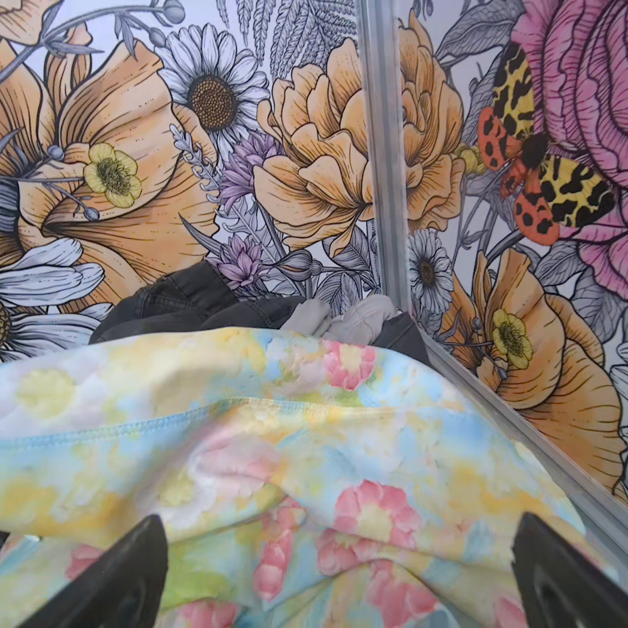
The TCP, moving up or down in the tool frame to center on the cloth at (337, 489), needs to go 69 mm down.
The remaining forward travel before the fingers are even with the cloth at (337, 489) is 72 mm.
